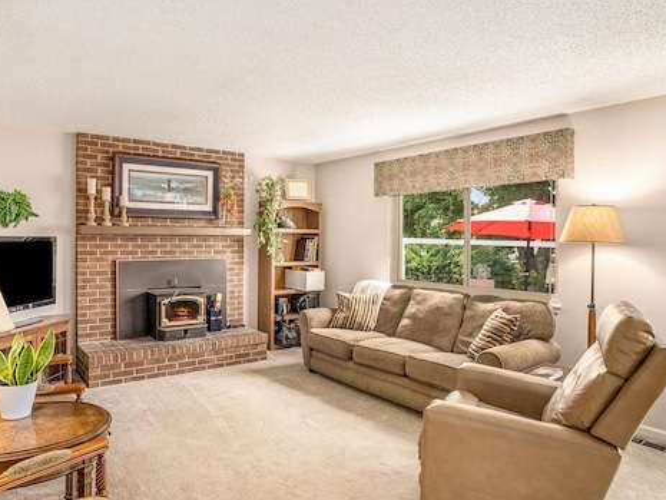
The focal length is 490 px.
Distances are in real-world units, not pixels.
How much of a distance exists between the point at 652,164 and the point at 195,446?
3743 millimetres

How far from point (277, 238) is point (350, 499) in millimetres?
3604

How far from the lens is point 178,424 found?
138 inches

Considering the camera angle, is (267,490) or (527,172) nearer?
(267,490)

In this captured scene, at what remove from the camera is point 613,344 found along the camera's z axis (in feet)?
6.97

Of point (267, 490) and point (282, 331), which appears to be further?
point (282, 331)

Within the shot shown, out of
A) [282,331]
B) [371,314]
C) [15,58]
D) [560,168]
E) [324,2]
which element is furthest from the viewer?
[282,331]

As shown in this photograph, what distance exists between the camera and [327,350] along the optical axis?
4.67 meters

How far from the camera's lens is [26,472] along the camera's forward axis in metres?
1.45

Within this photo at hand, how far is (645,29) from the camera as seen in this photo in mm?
2501

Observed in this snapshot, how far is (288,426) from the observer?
355 centimetres

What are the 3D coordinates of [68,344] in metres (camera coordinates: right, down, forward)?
(-2.44, 0.87, 4.31)

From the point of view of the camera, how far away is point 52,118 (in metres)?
4.05

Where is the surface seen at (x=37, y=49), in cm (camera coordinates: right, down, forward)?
(-163, -111, 252)

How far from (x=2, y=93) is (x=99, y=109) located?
686 millimetres

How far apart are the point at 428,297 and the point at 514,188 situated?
4.15ft

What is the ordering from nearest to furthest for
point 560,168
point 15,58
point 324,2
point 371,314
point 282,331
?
point 324,2, point 15,58, point 560,168, point 371,314, point 282,331

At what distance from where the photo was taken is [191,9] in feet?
6.90

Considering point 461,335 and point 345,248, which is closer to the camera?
point 461,335

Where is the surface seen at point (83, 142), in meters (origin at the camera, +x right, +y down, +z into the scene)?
(-2.49, -1.07, 4.64)

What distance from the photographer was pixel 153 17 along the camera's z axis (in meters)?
2.17

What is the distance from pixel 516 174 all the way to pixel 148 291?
378 centimetres

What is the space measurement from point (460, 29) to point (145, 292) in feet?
13.2
